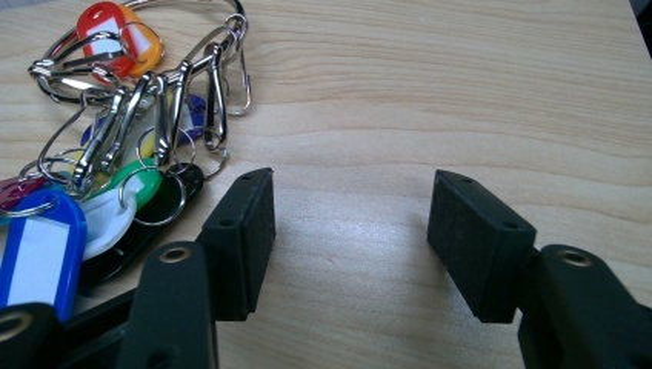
Prompt: Report the depth value at the blue tag @ (39, 254).
a. 8.7 cm b. 4.7 cm
Response: a.

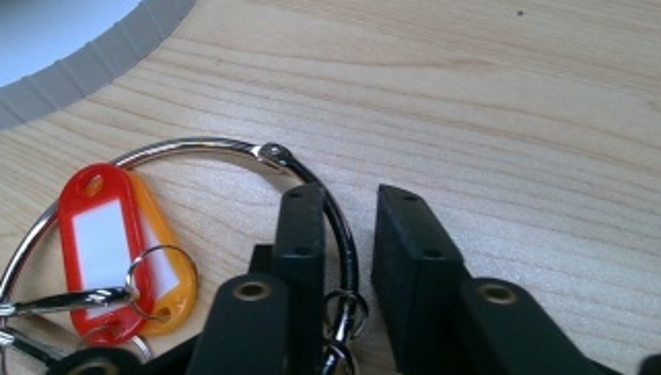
Prompt: Report the depth value at the orange tag @ (163, 260).
a. 10.7 cm b. 4.1 cm c. 17.2 cm d. 6.6 cm
Response: a.

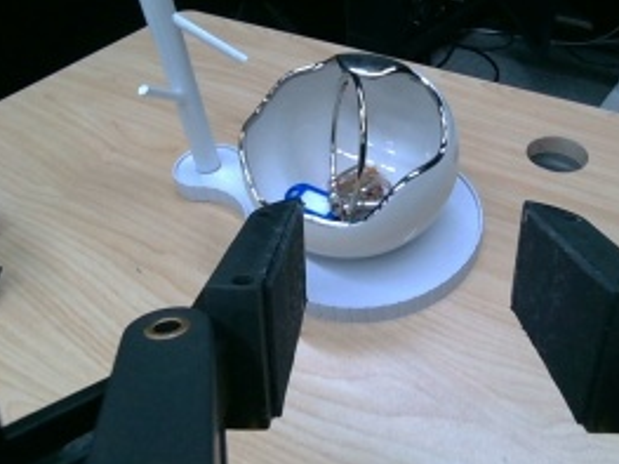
Prompt: Report the depth value at the bowl @ (342, 163).
a. 10.2 cm b. 36.6 cm c. 19.4 cm
Response: b.

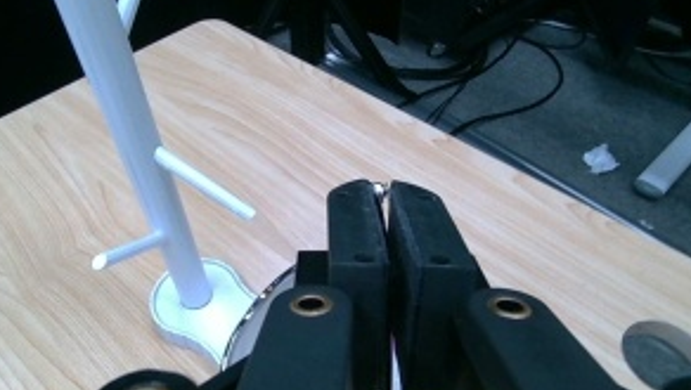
Prompt: Report the depth value at the spot at (304, 121).
a. 65.7 cm b. 46.9 cm
Response: b.

